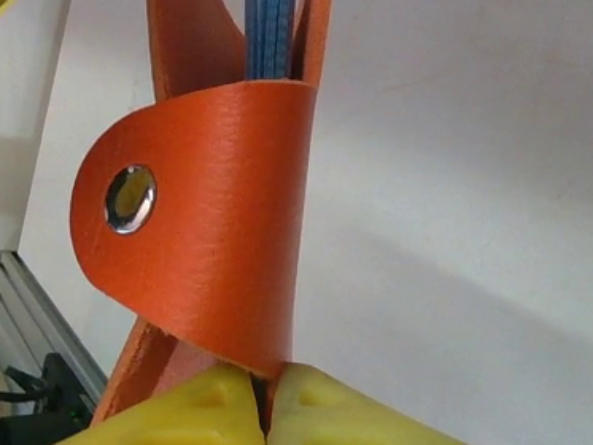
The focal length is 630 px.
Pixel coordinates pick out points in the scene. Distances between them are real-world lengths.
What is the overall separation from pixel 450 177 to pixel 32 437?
0.345m

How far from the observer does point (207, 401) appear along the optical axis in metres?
0.082

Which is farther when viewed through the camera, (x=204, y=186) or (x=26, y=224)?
(x=26, y=224)

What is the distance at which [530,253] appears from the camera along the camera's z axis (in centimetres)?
22.5

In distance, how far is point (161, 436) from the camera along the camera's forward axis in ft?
0.240

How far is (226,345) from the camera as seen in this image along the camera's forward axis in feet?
0.275

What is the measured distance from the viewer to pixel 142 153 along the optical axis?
0.094 m

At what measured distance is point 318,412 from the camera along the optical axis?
0.078 meters

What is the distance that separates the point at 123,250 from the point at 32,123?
2.158 feet

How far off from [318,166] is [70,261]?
31.9 centimetres

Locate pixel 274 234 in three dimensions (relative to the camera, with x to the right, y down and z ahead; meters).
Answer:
(-0.003, 0.002, 0.087)

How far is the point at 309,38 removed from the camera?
0.327ft

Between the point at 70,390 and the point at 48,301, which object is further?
the point at 48,301

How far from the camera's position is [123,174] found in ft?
0.315

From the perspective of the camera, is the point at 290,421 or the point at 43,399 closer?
the point at 290,421

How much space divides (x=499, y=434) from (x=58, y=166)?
49.0 cm

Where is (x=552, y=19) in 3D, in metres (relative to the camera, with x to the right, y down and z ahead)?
(0.091, -0.073, 0.224)

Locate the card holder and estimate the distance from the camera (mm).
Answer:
[228, 215], 85 mm
